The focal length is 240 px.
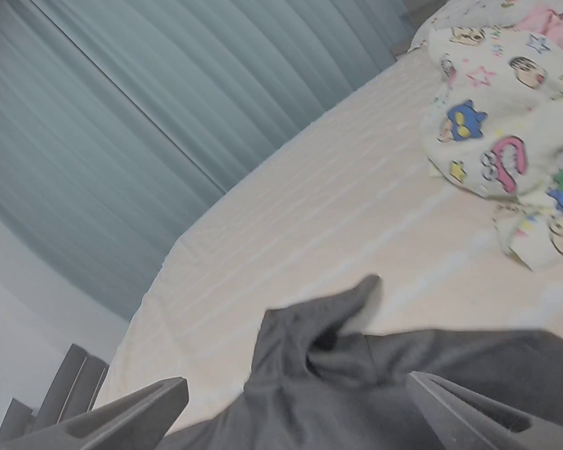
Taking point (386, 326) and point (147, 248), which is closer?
point (386, 326)

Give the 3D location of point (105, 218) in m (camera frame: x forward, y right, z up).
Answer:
(1.536, -1.282, 0.086)

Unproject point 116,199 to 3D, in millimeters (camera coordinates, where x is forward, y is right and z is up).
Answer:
(1488, -1138, 205)

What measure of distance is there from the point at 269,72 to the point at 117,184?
1.184m

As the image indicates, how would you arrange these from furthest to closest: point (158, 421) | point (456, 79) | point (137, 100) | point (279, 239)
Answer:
point (137, 100)
point (279, 239)
point (456, 79)
point (158, 421)

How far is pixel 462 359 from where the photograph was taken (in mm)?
107

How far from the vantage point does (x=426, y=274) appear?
180mm

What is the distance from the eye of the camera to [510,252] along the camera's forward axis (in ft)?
0.429

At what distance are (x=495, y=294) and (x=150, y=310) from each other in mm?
847

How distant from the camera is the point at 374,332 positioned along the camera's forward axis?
17.4 centimetres

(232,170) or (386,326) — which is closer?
(386,326)

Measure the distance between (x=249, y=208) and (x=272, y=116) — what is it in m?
0.857

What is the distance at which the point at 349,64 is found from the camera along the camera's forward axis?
123.1 centimetres

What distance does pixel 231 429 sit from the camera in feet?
0.569

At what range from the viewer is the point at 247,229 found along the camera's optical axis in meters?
0.571

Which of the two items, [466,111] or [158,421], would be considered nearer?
[158,421]

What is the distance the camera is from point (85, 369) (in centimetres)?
136.2

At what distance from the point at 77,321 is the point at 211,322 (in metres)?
2.137

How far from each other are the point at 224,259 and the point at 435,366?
1.546ft

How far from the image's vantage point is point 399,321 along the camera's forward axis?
0.547 feet

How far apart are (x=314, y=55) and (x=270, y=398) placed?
1.515 metres

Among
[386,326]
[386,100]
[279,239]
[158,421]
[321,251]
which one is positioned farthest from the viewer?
[386,100]

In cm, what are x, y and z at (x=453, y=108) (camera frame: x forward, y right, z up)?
(20.0, 17.0, 12.3)
